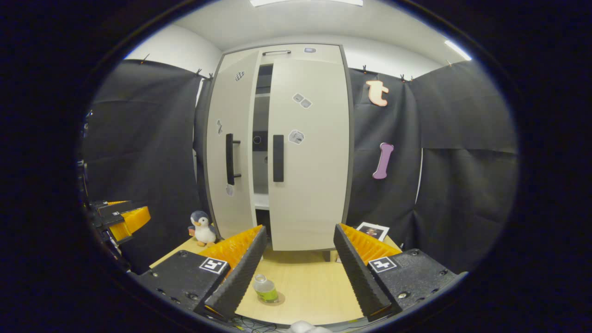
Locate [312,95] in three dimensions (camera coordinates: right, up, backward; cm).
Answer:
(4.8, 25.2, -39.3)

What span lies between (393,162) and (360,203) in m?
0.439

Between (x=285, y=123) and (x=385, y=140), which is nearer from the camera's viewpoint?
(x=285, y=123)

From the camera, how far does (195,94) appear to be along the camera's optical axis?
0.862 m

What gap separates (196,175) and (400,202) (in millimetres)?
1666

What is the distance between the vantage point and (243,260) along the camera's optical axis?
0.080m

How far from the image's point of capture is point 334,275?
46.3cm

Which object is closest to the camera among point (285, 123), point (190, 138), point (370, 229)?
point (285, 123)

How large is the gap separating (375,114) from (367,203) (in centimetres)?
76.1

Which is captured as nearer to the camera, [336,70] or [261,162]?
[336,70]

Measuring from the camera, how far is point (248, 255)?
0.090m

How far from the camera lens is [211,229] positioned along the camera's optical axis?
539mm

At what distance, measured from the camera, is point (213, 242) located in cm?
54.0

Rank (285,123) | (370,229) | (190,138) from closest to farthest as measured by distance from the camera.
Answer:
1. (285,123)
2. (370,229)
3. (190,138)

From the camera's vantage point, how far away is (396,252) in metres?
0.073

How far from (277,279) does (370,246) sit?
593 millimetres

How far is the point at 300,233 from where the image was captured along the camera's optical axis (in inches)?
18.12

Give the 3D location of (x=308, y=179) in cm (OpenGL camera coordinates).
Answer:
(3.5, -3.2, -43.6)

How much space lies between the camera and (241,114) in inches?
13.31

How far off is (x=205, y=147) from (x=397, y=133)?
118.7 centimetres

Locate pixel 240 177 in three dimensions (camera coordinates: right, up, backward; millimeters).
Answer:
(-142, -23, -358)

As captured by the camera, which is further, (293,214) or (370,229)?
(370,229)

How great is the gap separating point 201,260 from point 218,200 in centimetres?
40.4
